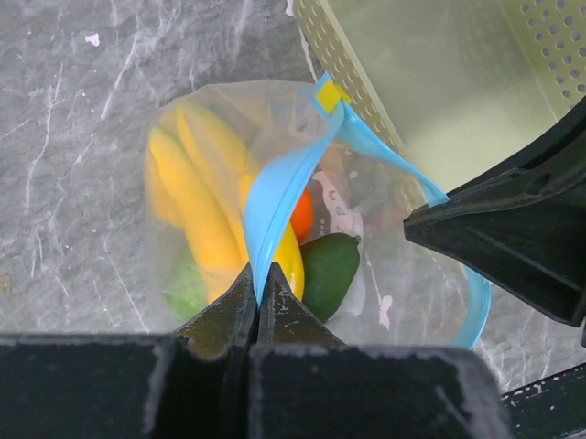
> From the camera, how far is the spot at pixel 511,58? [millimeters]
396
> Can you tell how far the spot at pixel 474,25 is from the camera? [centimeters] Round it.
39
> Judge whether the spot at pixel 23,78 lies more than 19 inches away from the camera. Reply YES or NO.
NO
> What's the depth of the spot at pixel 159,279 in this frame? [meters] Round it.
0.35
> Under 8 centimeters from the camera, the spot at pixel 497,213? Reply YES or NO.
NO
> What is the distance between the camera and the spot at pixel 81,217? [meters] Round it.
0.34
